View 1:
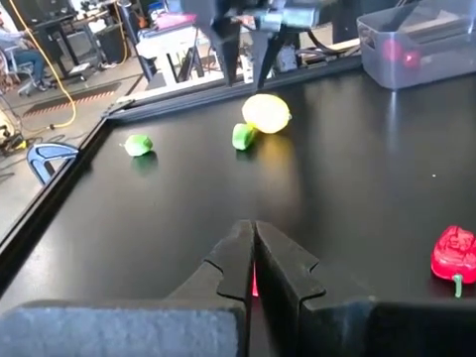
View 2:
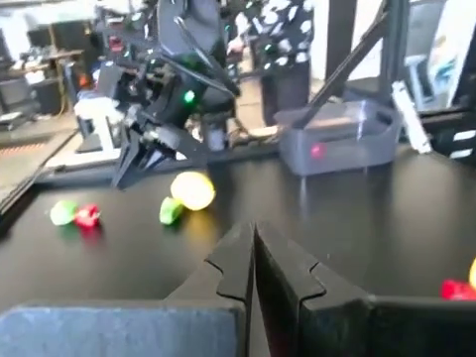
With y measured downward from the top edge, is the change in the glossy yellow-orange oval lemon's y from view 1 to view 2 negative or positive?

positive

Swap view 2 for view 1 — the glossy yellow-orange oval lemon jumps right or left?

right

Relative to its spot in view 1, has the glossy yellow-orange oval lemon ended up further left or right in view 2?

left

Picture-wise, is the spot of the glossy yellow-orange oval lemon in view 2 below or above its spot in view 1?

below

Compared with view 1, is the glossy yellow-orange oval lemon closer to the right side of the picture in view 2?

no

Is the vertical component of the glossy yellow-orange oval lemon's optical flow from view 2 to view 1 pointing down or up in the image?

up

